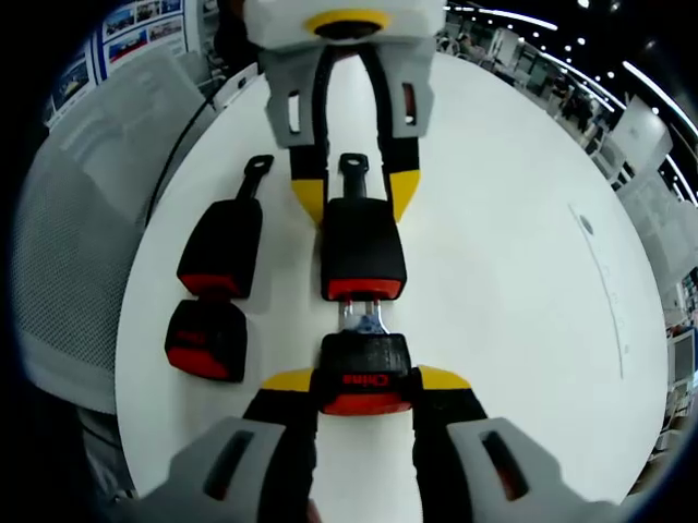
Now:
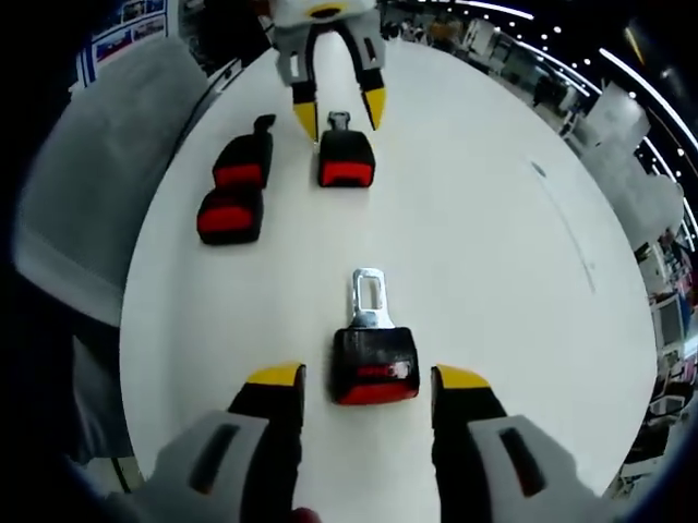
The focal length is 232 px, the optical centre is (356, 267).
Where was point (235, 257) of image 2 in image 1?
[219, 394]
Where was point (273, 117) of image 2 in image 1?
[270, 160]
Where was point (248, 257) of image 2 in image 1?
[234, 398]
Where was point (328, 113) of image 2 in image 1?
[340, 157]
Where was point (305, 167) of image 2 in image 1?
[305, 259]
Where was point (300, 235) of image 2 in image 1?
hidden
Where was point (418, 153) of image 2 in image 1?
[458, 225]
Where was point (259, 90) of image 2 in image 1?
[260, 116]
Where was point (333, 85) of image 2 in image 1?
[351, 109]
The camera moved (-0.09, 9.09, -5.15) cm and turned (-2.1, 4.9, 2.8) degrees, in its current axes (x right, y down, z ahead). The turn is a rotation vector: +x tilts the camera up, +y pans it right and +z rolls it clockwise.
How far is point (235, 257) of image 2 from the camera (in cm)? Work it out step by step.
In image 1: (219, 394)
Lens distortion: too large to triangulate
Depth by eye ≈ 16.2 cm
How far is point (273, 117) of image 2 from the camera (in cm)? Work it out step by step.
In image 1: (270, 160)
Lens distortion: too large to triangulate
Depth by eye ≈ 24.7 cm
